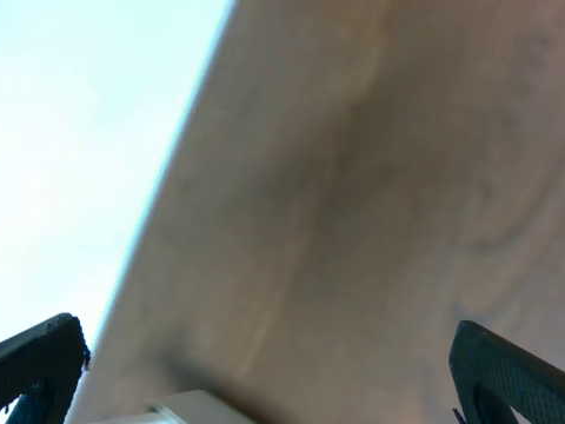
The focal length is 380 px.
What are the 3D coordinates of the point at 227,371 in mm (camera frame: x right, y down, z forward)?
(-76, 219, 522)

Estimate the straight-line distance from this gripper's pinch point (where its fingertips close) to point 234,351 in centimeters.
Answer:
46.1

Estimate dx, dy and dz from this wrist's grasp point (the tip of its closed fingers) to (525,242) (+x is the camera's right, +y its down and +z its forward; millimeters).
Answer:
(227, -7, 264)

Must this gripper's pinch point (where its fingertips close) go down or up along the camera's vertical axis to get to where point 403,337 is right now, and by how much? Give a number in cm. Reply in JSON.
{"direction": "down", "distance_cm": 9.5}

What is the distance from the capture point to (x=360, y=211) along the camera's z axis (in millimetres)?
465

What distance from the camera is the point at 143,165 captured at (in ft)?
2.169

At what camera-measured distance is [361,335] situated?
0.426 metres

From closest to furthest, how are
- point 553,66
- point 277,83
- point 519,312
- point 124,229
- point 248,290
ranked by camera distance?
point 519,312 < point 553,66 < point 248,290 < point 277,83 < point 124,229

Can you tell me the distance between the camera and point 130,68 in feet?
1.965

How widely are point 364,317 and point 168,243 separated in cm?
38.3

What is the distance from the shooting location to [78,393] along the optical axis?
2.359 feet

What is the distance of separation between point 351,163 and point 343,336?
210mm

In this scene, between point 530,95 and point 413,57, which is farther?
point 413,57

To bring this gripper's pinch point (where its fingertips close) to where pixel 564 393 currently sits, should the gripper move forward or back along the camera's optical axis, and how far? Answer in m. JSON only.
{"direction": "back", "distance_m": 0.031}

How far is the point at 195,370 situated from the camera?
0.556 meters

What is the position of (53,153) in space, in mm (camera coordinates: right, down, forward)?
(-345, -88, 554)

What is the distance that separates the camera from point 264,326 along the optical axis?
0.505 meters

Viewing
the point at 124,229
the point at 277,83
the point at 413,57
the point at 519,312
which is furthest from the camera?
the point at 124,229

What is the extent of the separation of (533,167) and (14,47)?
2.065ft

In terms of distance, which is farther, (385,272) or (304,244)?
(304,244)

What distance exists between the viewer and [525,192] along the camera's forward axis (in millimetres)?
368

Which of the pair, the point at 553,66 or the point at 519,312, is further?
the point at 553,66

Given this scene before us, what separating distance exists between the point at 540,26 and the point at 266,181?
36.1cm

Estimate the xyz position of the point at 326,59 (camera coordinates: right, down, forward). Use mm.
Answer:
(64, -221, 556)

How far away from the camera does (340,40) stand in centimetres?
54.9

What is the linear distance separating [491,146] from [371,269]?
0.580 feet

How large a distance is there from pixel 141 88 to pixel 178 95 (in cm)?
6.9
